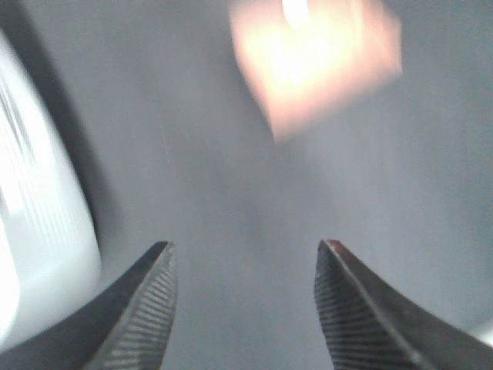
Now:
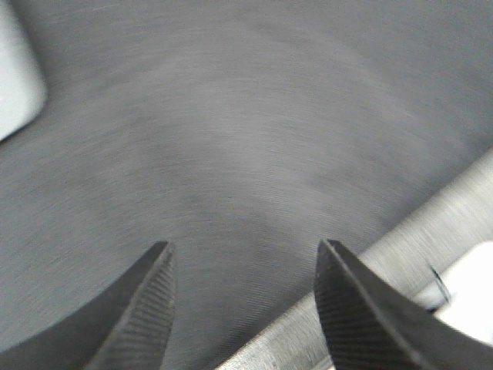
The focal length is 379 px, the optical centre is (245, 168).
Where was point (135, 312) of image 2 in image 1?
on the gripper
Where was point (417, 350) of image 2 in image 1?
on the gripper
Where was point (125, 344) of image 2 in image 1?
on the gripper
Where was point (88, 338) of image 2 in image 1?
on the gripper
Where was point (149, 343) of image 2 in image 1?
on the gripper
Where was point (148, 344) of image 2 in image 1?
on the gripper
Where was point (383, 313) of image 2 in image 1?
on the gripper
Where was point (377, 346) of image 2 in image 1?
on the gripper
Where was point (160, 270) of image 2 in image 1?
on the gripper
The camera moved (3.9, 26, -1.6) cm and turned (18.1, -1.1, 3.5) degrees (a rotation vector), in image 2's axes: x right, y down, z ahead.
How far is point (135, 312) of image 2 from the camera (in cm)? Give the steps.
Match in image 1: it moves with the camera, so can't triangulate
Estimated depth ≈ 8.0 cm
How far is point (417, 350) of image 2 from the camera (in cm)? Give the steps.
Match in image 1: it moves with the camera, so can't triangulate
Estimated depth ≈ 6.3 cm
